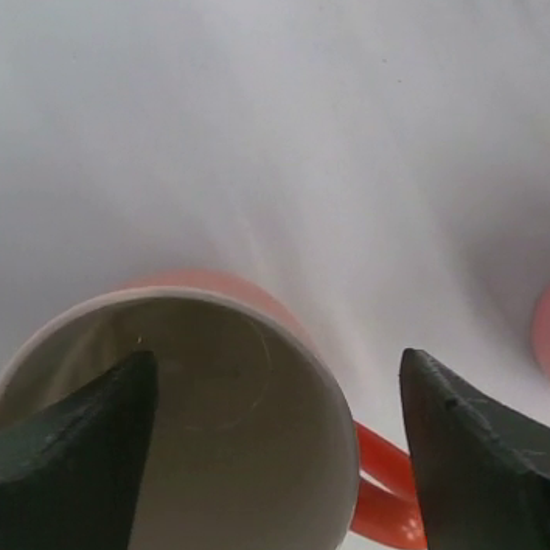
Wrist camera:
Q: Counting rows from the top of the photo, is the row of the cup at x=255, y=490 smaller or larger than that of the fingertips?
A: The row number is larger for the cup at x=255, y=490.
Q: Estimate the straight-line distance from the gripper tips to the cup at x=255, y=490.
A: Measured at the fingertips, my distance to the cup at x=255, y=490 is 51 millimetres.
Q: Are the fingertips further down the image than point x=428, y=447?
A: No.
